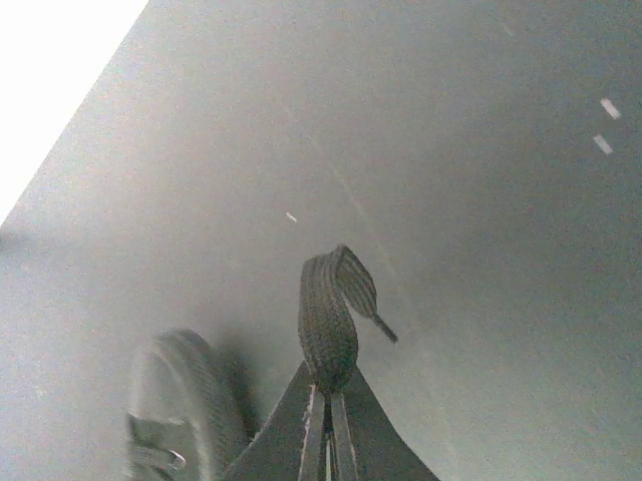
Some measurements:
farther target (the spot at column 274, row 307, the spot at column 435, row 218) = the spot at column 274, row 307
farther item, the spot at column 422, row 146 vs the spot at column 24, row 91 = the spot at column 24, row 91
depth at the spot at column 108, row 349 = 37.8 cm
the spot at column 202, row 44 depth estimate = 36.3 cm
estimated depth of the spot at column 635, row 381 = 13.1 cm
